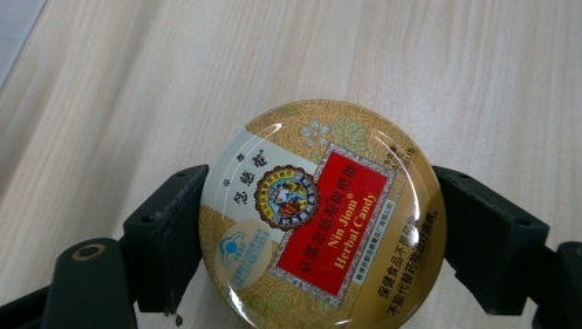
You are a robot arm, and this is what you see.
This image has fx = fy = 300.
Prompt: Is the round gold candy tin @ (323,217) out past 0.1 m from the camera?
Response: No.

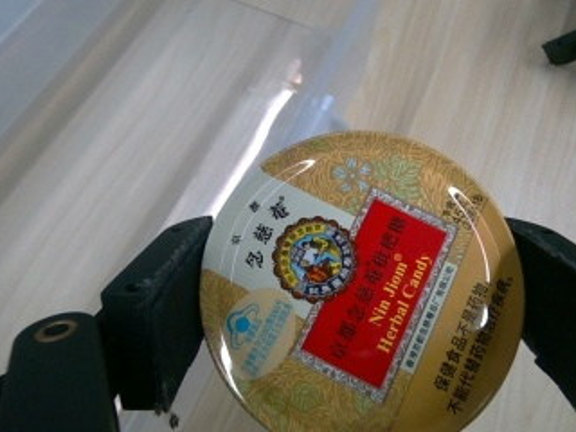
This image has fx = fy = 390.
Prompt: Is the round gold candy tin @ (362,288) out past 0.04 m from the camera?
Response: Yes.

